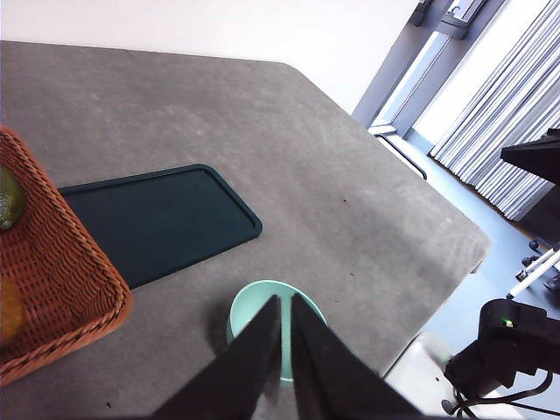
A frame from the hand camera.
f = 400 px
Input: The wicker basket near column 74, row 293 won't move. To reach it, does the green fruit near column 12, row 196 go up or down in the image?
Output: down
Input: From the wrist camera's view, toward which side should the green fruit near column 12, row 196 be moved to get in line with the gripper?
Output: right
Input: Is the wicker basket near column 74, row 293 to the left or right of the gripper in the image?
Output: left
